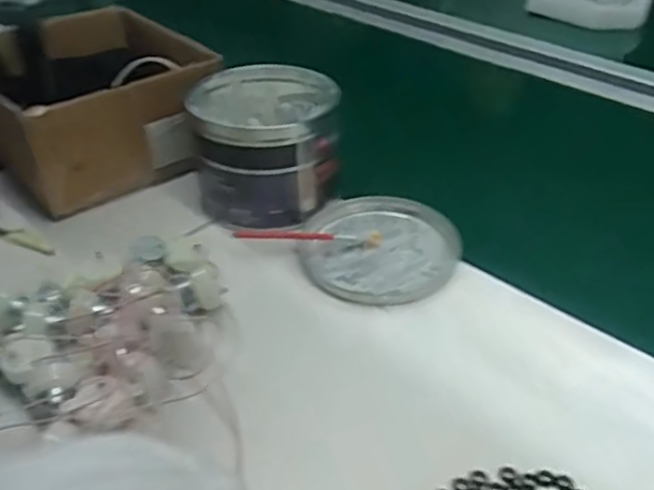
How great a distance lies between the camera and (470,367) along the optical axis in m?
0.453

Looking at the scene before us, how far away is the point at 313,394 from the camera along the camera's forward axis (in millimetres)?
444

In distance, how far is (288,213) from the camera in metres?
0.567

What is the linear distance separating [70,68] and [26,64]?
0.040 m

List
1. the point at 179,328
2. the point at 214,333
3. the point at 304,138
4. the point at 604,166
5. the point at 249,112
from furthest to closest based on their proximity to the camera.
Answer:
the point at 604,166 > the point at 249,112 > the point at 304,138 > the point at 214,333 > the point at 179,328

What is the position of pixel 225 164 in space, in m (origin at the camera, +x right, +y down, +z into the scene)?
(-0.081, -0.065, 0.539)

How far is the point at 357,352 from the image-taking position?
0.470m

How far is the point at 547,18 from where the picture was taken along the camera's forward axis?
1.048m

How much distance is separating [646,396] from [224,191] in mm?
352

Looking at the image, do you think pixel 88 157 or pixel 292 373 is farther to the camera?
pixel 88 157

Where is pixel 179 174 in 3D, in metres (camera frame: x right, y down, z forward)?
(-0.142, -0.068, 0.644)

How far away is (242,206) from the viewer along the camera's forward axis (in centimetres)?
56.3

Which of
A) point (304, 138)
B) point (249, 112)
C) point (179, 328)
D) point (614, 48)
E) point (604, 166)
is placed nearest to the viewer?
point (179, 328)

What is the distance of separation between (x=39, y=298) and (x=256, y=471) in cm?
19.4

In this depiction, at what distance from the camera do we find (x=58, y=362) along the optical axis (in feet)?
1.362

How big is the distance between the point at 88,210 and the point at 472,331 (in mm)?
351

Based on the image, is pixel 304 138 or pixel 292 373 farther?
pixel 304 138

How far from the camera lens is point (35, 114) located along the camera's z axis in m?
0.524

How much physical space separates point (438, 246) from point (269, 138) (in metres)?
0.166

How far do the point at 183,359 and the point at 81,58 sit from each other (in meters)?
0.388

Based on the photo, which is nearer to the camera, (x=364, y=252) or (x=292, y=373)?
(x=292, y=373)

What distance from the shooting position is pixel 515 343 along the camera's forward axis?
47.1 cm

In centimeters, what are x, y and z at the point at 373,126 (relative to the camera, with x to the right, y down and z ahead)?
(8.0, -20.4, 112.7)
